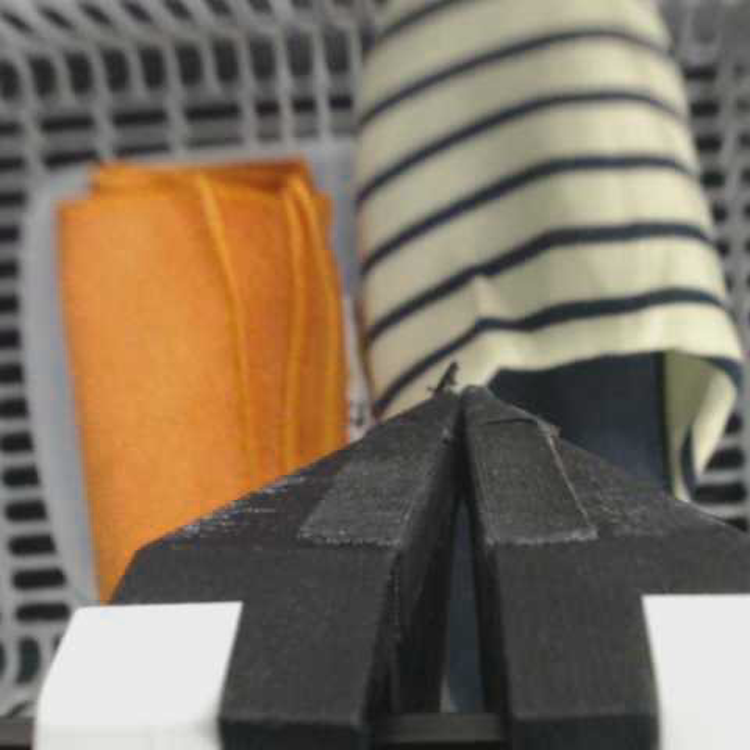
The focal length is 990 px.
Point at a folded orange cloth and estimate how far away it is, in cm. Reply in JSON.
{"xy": [188, 342], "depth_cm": 29.5}
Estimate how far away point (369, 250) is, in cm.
28.3
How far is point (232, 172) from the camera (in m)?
0.31
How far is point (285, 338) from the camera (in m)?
0.30
